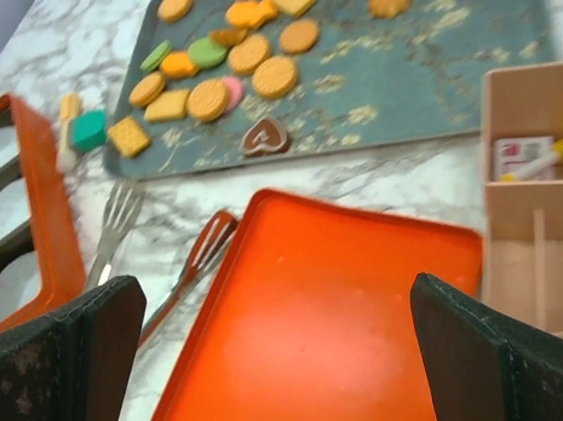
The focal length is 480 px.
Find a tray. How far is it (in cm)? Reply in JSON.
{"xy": [381, 81], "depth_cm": 43.7}
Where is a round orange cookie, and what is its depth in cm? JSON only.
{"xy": [275, 78], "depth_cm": 47.4}
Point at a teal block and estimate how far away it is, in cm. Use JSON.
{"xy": [88, 126], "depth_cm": 55.4}
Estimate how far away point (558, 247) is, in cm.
31.4
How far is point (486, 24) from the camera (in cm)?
42.0
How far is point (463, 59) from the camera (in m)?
0.414
